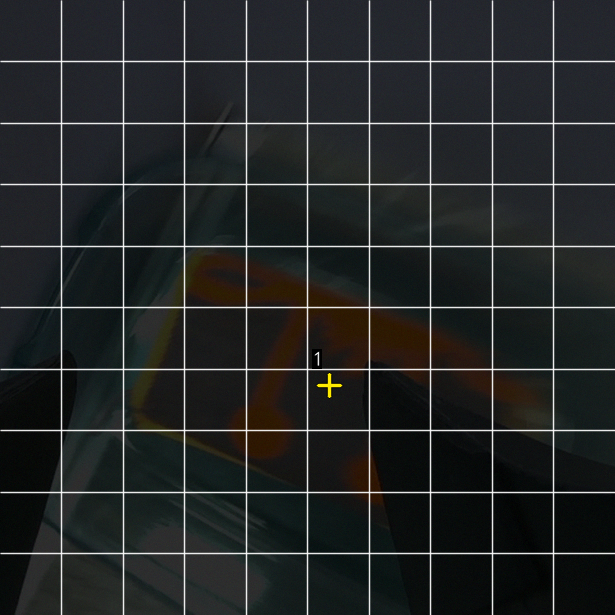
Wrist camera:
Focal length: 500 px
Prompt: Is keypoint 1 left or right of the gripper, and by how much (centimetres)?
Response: 6.7 centimetres to the right

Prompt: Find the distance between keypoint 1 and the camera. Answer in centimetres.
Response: 33.9 centimetres

